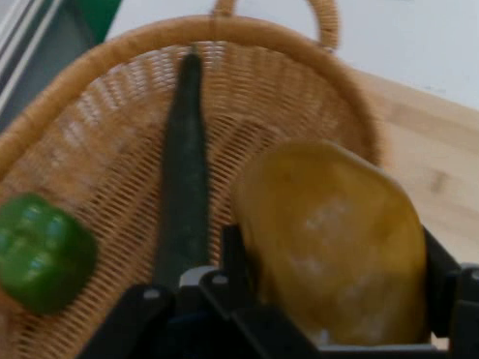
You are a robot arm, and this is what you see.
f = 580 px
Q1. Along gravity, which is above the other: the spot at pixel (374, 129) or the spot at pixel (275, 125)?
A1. the spot at pixel (374, 129)

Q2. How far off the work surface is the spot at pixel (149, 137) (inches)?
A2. 0.7 in

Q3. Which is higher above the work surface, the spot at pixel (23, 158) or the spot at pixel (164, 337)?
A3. the spot at pixel (164, 337)

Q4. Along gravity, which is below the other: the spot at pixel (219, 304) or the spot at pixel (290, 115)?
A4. the spot at pixel (290, 115)

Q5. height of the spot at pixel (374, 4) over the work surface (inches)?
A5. 0.0 in

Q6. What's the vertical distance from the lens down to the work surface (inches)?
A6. 15.3 in

